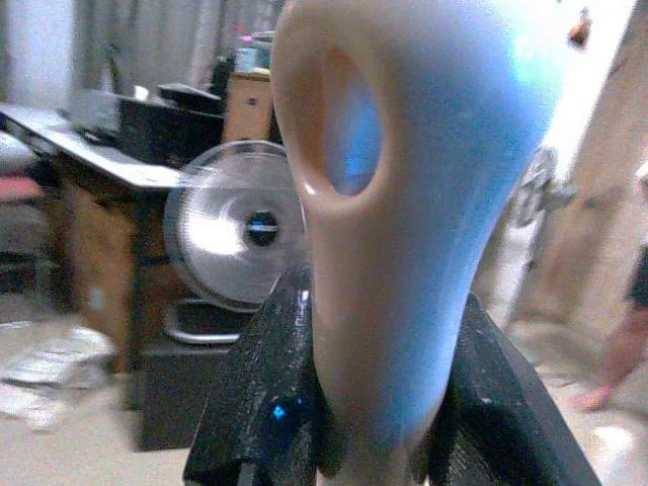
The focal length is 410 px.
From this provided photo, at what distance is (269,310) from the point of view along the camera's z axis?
0.071 meters

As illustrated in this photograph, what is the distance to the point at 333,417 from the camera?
0.203 ft

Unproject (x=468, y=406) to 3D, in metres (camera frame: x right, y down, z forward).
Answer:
(0.020, 0.023, 0.059)

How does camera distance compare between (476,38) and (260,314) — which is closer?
(476,38)

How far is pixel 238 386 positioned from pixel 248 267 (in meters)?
0.975

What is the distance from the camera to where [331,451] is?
2.56 inches

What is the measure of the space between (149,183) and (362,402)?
1104mm

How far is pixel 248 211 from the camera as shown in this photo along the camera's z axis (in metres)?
1.023

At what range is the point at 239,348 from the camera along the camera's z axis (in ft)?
0.227

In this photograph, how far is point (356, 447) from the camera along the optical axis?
0.063 m

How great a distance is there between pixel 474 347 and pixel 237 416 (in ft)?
0.124

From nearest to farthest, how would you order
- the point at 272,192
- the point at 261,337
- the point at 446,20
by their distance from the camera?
the point at 446,20 → the point at 261,337 → the point at 272,192

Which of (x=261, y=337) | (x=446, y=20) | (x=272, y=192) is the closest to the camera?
(x=446, y=20)

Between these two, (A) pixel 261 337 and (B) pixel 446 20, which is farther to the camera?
(A) pixel 261 337

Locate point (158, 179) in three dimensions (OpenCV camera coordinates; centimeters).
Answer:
(-45.2, -16.8, 109.7)

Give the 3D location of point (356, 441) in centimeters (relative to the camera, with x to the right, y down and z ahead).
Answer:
(0.4, 3.0, 6.2)

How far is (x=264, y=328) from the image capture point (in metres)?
0.068

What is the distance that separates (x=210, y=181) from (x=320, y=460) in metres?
0.986

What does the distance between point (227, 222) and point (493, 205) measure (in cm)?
98.0

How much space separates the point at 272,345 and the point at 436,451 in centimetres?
3.1

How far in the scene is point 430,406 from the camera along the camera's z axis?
60mm

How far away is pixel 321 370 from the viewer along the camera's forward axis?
2.40 inches
